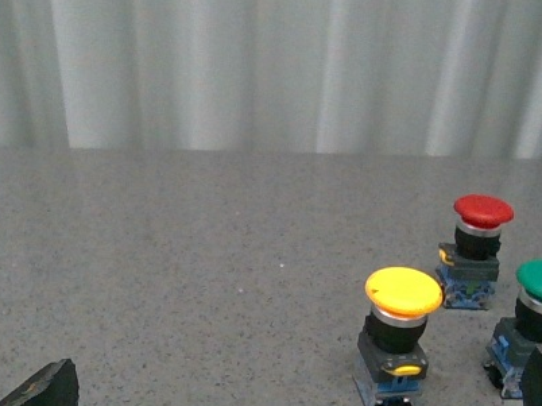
The physical width of the yellow button seen at column 407, row 292 comes out to 3.9 cm.
The distance from the camera to the red-capped button seen at column 482, row 211 is 35.2 cm.
The red-capped button seen at column 482, row 211 has a width of 3.6 cm.
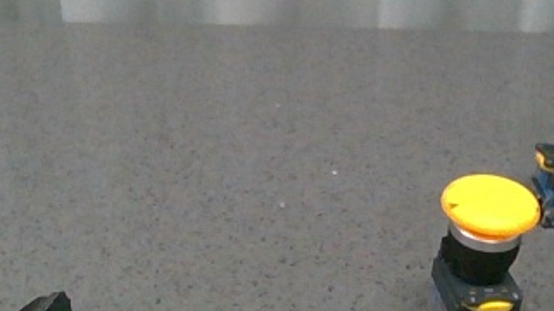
The distance from the camera to the yellow button seen at column 492, row 206 is 27.0 cm.
